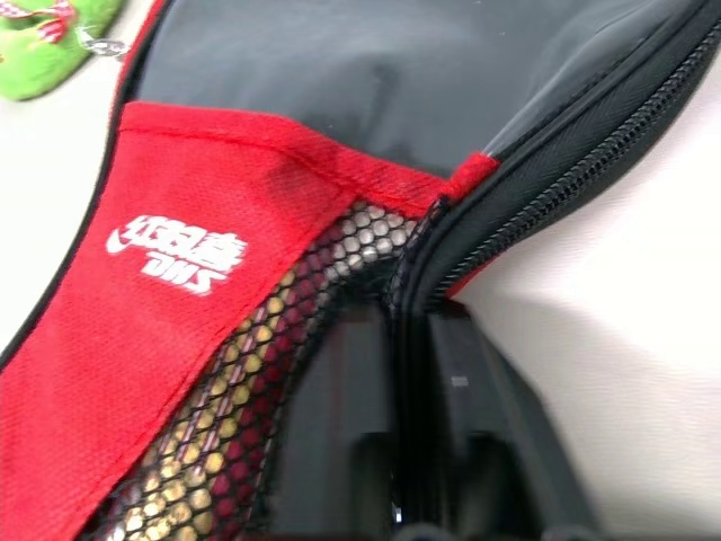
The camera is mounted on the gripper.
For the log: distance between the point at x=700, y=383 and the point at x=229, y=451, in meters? 0.092 meters
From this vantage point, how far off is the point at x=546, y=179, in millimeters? Its depth is about 85 millimeters.
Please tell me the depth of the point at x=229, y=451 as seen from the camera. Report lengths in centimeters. 8.0 centimeters.
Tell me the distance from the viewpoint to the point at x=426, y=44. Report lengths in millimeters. Approximately 117 millimeters.
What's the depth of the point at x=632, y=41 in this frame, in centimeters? Its depth is about 8.9 centimeters.
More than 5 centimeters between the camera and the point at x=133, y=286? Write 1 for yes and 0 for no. 1
